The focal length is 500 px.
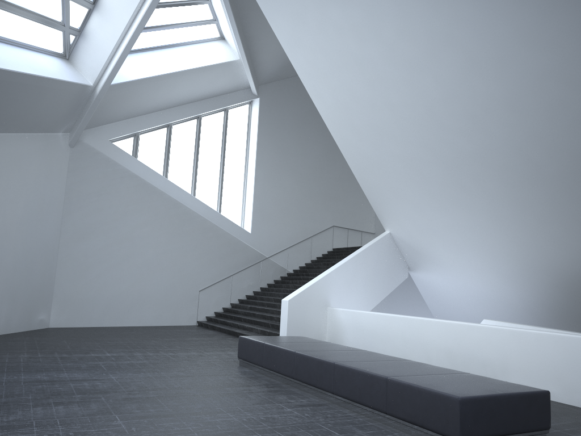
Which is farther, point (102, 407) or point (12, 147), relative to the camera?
point (12, 147)

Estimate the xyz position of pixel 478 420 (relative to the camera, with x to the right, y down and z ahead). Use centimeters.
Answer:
(196, 212, 526)

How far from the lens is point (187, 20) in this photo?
16.5m

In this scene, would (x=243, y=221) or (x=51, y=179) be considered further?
(x=243, y=221)

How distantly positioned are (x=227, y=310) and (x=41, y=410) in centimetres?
1329

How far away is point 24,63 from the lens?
11685 millimetres

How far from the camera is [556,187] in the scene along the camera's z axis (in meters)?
9.70

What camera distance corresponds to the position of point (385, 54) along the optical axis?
1051cm

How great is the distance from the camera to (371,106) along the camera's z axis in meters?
12.4

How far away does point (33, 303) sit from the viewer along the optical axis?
14.2 metres

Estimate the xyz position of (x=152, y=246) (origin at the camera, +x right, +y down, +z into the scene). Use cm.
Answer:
(-482, 98, 1764)

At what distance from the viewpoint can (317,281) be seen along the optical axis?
45.9 feet

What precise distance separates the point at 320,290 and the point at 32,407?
29.4 ft

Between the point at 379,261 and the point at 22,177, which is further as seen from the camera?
the point at 379,261

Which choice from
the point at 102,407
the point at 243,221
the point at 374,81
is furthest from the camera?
the point at 243,221

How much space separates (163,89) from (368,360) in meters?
12.8

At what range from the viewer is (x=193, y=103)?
1920cm

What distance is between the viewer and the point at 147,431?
17.5 ft

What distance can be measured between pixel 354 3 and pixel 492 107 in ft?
11.1

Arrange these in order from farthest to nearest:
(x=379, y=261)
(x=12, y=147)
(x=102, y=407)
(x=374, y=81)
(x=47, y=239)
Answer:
(x=379, y=261), (x=47, y=239), (x=12, y=147), (x=374, y=81), (x=102, y=407)

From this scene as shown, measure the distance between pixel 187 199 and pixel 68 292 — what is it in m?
5.34

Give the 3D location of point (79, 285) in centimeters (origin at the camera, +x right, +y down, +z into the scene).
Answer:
(-661, 211, 1578)

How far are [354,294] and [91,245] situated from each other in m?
8.49
